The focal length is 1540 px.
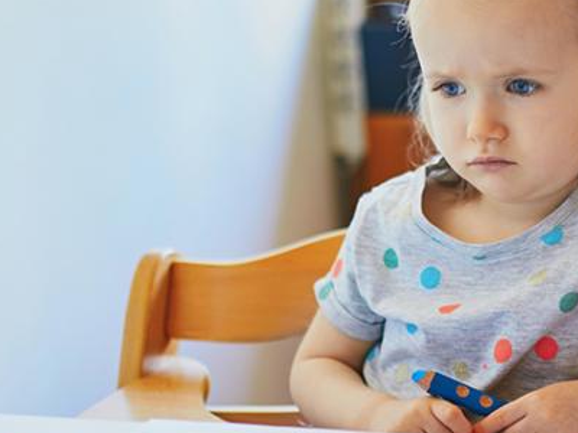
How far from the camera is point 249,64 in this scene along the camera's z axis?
6.59ft

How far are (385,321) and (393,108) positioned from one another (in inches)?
41.4

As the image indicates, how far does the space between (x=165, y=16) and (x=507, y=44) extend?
0.71 metres

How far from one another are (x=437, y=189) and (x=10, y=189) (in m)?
0.41

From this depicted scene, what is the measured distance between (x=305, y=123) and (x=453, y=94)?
1.08m

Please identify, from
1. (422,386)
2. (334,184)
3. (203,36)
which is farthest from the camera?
(334,184)

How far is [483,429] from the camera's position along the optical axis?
1.04m

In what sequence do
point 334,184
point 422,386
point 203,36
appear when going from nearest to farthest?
point 422,386 → point 203,36 → point 334,184

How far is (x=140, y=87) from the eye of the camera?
5.62ft

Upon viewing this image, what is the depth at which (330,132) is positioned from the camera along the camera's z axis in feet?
7.68

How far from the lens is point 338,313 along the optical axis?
4.18 feet

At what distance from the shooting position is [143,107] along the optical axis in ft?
5.64

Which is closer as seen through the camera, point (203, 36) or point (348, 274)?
point (348, 274)

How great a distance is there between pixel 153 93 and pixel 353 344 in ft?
1.85

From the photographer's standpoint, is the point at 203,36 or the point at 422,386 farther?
the point at 203,36

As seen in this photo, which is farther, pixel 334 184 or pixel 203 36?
pixel 334 184

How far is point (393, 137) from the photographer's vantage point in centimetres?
230

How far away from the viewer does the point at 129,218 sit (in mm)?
1695

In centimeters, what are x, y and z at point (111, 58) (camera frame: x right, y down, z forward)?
(-18, -16, 165)

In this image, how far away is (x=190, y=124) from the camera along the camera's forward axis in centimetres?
183

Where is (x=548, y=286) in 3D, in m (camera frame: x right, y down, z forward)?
(0.20, 0.05, 1.18)

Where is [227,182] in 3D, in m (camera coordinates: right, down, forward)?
(-0.08, -0.04, 1.95)

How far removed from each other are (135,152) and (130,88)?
2.7 inches
